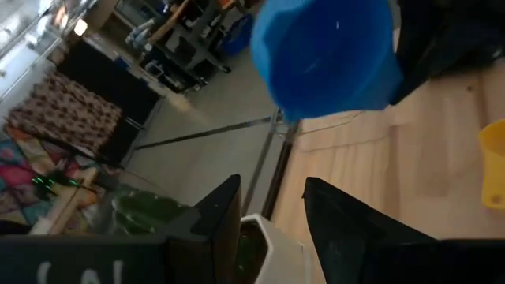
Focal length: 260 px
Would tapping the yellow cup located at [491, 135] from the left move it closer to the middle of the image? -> no
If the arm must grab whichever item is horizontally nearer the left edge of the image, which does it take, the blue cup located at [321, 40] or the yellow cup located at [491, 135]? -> the blue cup
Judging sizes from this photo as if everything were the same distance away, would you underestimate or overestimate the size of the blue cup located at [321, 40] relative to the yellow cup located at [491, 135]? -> overestimate
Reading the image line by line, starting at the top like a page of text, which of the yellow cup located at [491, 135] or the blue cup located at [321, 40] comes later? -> the yellow cup
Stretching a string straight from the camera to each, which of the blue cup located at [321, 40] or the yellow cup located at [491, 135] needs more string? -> the yellow cup
